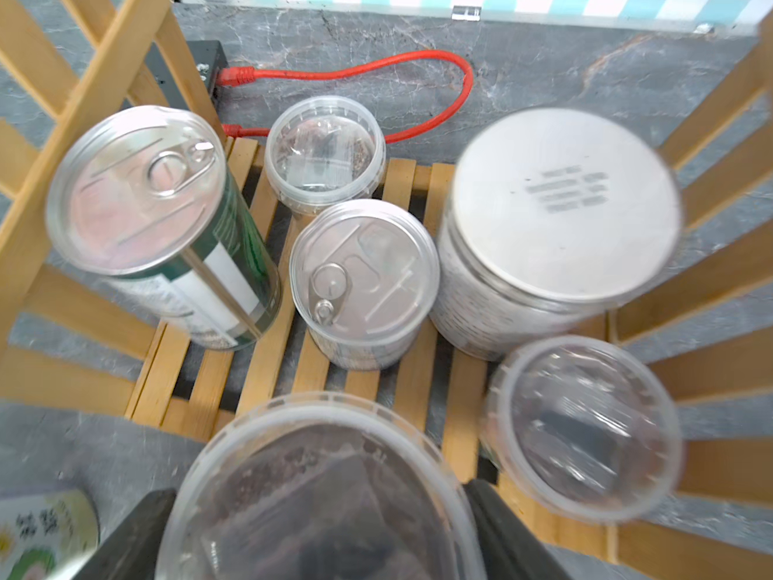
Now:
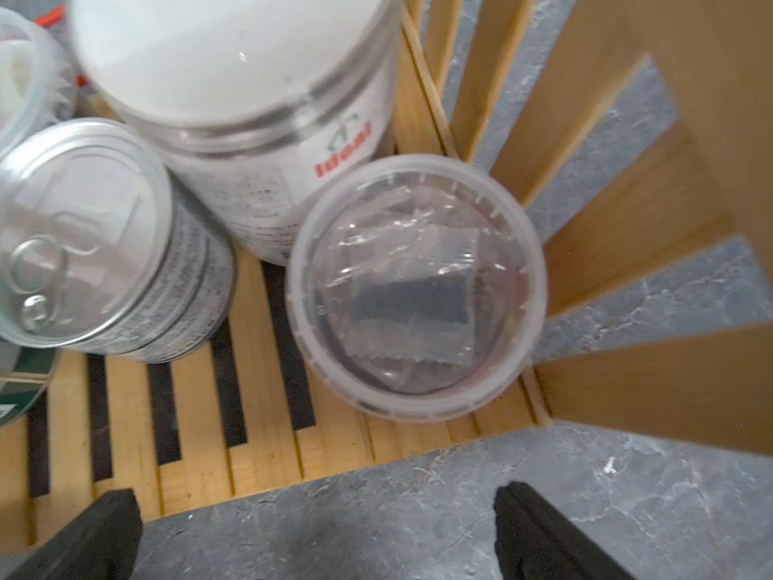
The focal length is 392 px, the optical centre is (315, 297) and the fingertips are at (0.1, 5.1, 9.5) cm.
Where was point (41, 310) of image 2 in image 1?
[326, 312]
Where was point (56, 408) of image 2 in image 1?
[256, 358]
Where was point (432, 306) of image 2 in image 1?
[589, 444]
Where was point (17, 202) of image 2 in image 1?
[332, 235]
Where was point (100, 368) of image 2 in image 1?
[296, 347]
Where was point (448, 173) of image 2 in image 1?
[631, 367]
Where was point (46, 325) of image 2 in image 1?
[327, 323]
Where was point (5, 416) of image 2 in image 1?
[228, 347]
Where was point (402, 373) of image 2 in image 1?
[554, 475]
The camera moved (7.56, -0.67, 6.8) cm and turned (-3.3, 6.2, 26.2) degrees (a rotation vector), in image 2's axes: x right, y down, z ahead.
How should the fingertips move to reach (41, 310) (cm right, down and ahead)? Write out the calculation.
In image 1: (326, 312)
Lens distortion: small
With the camera's turn undone = (326, 312) rotated by (3.3, -6.2, -26.2) degrees = (285, 293)
Disparity in x = 285 - 41 = 244 px
Pixels from centre = 285 - 315 = -30 px
Depth = (focal length * move right - pixels from centre * move ahead) / disparity = (392 * 7.56 - (-30) * 6.8) / 244 = (2963.52 - (-204)) / 244 = 3167.52 / 244 = 13.0 cm
Right of the camera = (x - centre x) * depth / focal length = (41 - 315) * 13.0 / 392 = -9.1 cm
Down from the camera = (y - centre y) * depth / focal length = (310 - 297) * 13.0 / 392 = 0.4 cm
Offset = (right, down, depth) - fingertips = (-9.1, 0.4, 13.0) - (0.1, 5.1, 9.5) = (-9.2, -4.7, 3.5) cm
Is that point where the fingertips would close? no
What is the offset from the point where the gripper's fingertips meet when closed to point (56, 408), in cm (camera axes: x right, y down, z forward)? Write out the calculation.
In image 1: (256, 358)
Lens distortion: small
With the camera's turn undone = (256, 358) rotated by (3.3, -6.2, -26.2) degrees = (243, 366)
Disparity in x = 243 - 56 = 187 px
Pixels from centre = 243 - 315 = -72 px
Depth = (focal length * move right - pixels from centre * move ahead) / disparity = (392 * 7.56 - (-72) * 6.8) / 187 = (2963.52 - (-489.6)) / 187 = 3453.12 / 187 = 18.5 cm
Right of the camera: about -12.3 cm
Down from the camera: about 4.9 cm
Offset = (right, down, depth) - fingertips = (-12.3, 4.9, 18.5) - (0.1, 5.1, 9.5) = (-12.4, -0.2, 9.0) cm
Is that point where the fingertips would close? no
